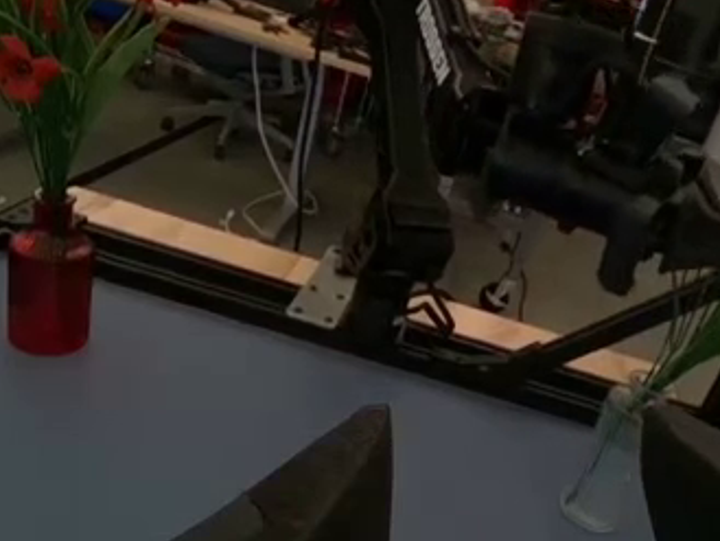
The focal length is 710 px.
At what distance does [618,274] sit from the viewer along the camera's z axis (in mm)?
418

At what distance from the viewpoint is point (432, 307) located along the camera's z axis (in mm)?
756

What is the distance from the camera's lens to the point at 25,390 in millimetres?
560

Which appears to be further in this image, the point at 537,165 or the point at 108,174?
the point at 108,174

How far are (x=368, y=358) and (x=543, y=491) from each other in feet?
0.72

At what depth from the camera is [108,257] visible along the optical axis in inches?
29.48

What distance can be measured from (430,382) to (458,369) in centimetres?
3.2

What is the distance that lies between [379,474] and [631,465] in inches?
20.28

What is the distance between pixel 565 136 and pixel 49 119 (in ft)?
1.16

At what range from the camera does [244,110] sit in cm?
372.3

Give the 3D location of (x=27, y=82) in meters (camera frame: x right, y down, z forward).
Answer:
(-0.171, -0.097, 0.404)

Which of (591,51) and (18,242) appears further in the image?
(18,242)

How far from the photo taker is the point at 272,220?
3093 millimetres

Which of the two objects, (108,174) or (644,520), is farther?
(108,174)

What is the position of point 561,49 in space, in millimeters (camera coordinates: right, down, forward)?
(131, -143, 454)

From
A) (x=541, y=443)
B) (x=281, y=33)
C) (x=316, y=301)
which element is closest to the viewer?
(x=541, y=443)

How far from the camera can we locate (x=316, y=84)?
2.96 m

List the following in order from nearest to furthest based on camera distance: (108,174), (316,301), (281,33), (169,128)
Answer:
(316,301) < (281,33) < (108,174) < (169,128)

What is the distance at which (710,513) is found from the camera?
7.7cm

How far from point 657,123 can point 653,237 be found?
7.2cm

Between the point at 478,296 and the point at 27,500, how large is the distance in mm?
2528

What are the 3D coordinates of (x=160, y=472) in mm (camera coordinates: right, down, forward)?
(-138, 142, 513)

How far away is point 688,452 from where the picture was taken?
8.3cm
